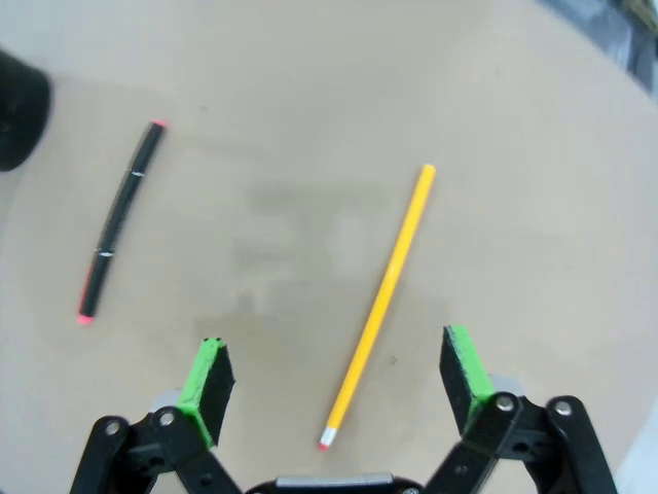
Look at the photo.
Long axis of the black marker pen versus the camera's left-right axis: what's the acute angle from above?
around 66 degrees
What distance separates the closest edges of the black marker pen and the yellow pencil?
around 0.15 m
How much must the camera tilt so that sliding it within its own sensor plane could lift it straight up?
around 85 degrees
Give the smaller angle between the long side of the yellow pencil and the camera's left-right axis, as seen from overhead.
around 70 degrees
